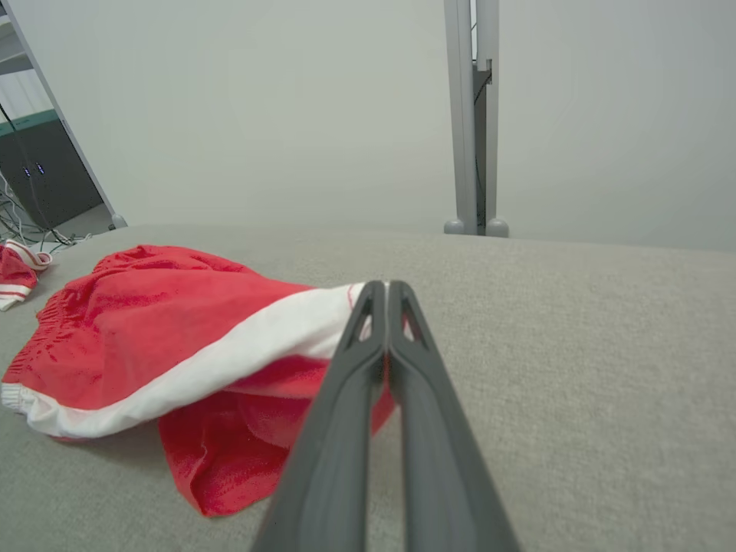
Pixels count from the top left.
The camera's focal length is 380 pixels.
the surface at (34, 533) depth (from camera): 19.4 cm
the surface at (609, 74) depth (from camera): 48.1 cm
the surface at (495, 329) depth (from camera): 25.2 cm
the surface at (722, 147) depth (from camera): 46.3 cm
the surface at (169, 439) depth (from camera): 20.7 cm
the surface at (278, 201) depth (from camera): 83.9 cm
